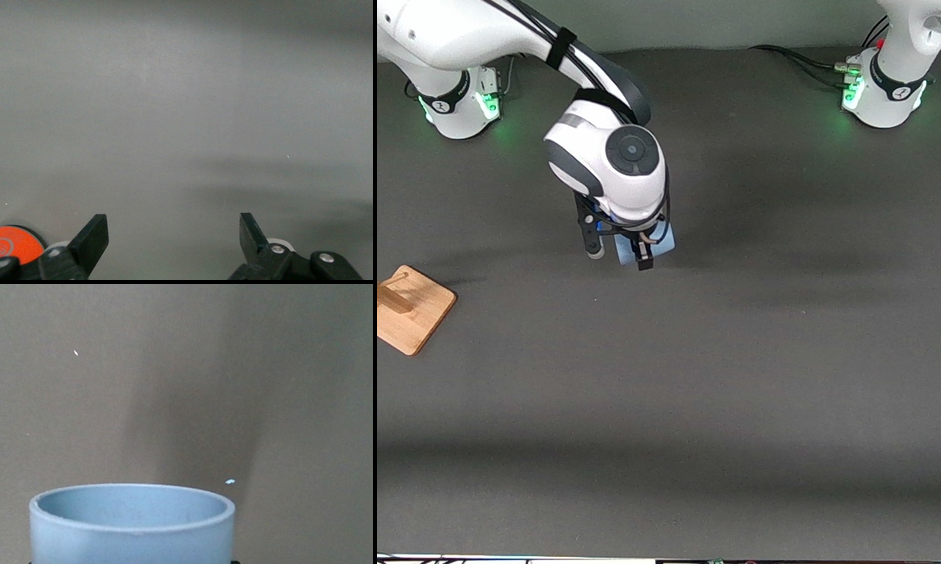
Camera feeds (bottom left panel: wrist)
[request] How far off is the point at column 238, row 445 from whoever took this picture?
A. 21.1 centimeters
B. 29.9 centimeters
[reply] B
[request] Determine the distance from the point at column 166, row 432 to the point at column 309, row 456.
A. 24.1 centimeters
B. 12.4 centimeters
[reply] B
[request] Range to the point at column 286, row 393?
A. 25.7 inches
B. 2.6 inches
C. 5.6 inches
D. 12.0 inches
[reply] D
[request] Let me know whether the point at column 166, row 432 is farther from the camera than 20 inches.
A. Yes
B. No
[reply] B
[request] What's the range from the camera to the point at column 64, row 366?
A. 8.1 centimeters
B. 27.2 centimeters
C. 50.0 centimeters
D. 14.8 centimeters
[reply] B
